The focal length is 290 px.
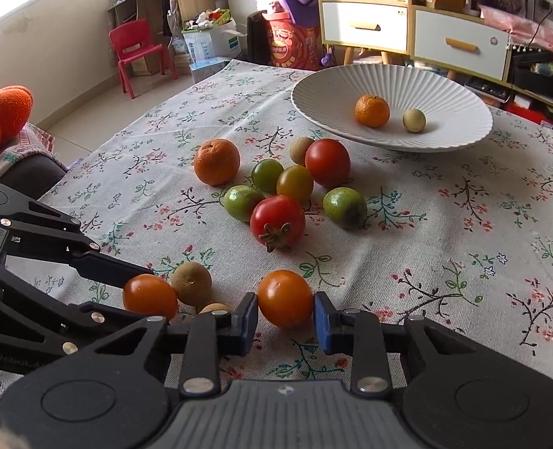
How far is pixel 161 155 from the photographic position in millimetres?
315

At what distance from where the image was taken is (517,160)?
22.5 cm

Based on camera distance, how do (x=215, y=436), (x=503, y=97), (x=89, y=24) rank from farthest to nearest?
1. (x=89, y=24)
2. (x=503, y=97)
3. (x=215, y=436)

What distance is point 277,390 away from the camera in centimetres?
5.3

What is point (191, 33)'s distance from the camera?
1322mm

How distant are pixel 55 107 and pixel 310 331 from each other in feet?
8.139

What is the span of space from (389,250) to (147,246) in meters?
0.181

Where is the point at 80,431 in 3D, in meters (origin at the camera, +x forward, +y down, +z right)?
(0.033, 0.035, -0.034)

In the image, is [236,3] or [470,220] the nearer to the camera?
[470,220]

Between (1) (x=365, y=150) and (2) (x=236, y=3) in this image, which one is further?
(2) (x=236, y=3)

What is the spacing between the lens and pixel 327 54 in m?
1.150

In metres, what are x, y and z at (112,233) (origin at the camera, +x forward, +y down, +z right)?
(0.234, 0.007, -0.146)

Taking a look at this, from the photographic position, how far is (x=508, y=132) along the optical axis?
261 mm

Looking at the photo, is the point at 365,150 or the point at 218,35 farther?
the point at 218,35

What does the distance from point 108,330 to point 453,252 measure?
20.6cm

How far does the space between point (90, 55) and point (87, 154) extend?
1338mm

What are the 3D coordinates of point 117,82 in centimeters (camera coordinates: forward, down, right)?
(193.4, -115.2, -128.8)

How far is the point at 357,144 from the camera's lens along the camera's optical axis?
0.895 feet

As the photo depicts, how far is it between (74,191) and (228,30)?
141.5 centimetres

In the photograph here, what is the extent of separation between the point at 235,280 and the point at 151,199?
131 millimetres

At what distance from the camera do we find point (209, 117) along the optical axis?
0.353 metres

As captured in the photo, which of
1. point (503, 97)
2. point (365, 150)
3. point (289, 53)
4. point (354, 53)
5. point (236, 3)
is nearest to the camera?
point (365, 150)

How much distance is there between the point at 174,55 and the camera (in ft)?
5.306
